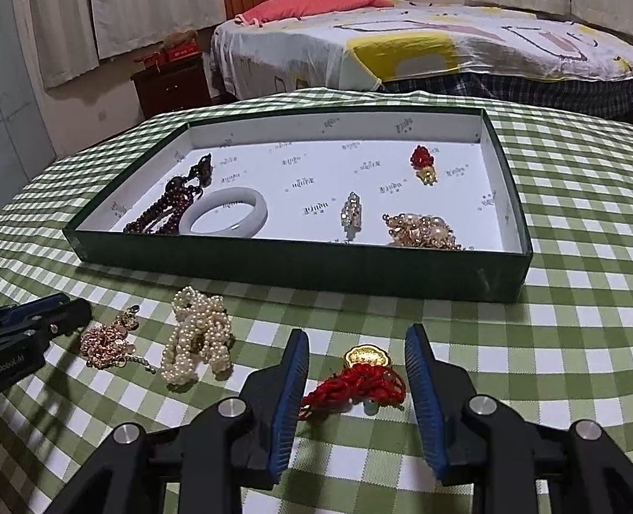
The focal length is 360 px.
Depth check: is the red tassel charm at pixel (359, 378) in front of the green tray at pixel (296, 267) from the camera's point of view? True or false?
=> True
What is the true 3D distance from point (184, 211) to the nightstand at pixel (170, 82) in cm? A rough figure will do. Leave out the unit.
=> 209
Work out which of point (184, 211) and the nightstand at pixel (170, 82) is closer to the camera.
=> point (184, 211)
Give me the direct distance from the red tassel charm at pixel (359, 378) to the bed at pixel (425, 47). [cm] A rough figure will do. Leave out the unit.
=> 62
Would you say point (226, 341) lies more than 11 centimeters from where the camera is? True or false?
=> True
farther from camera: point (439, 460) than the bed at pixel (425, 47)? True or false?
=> False
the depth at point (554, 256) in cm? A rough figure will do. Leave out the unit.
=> 19
